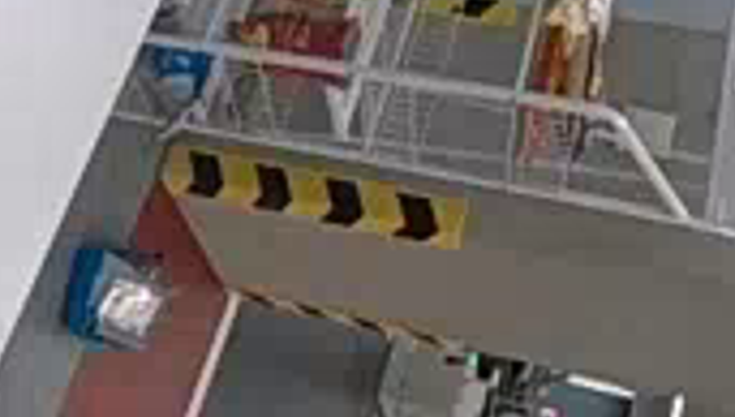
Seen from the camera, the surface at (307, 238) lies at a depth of 100.0 inches.
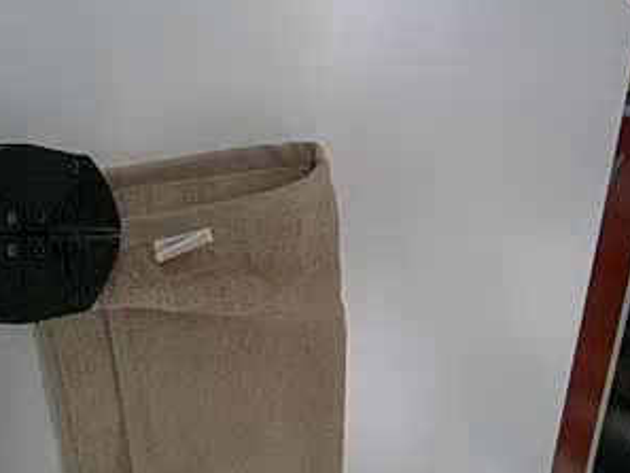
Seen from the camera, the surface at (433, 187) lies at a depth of 13.9 inches.
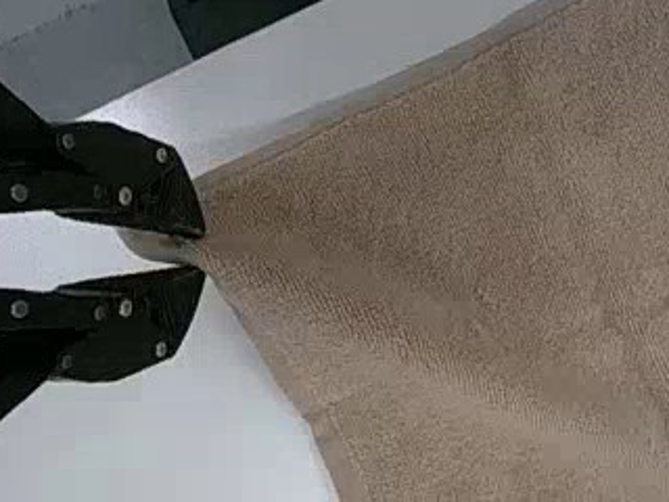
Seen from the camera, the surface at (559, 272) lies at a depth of 10.0 inches.
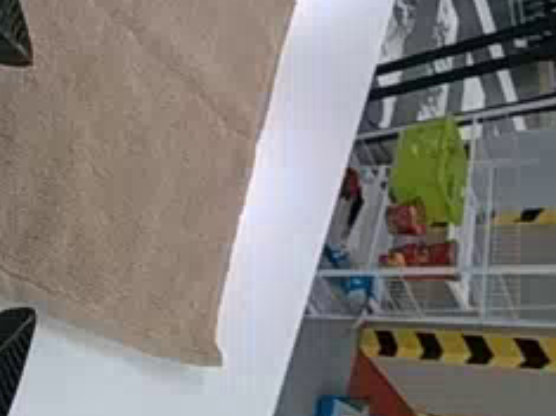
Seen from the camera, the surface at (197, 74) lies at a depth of 15.7 inches.
